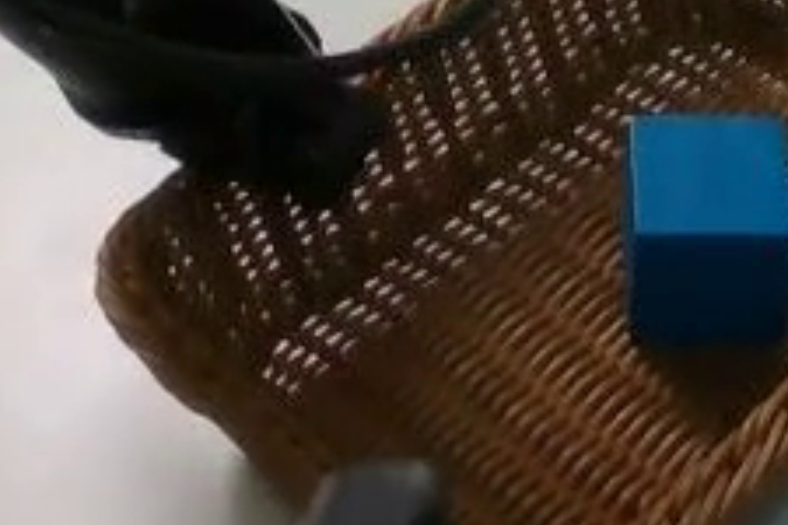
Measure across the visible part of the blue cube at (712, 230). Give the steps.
Actual size ≈ 7.3 cm
Edges: (712, 113), (712, 348)
Size in pixels = 348 − 113 = 235 px
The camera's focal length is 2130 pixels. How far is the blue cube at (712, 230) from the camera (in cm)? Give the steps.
Distance from the camera = focal length × actual size / size in pixels = 2130 × 7.3 / 235 = 66.2 cm
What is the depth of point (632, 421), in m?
0.652
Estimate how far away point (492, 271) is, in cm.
70.6
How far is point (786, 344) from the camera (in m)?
0.671
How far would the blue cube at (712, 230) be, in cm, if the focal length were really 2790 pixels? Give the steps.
Distance from the camera = focal length × actual size / size in pixels = 2790 × 7.3 / 235 = 86.7 cm
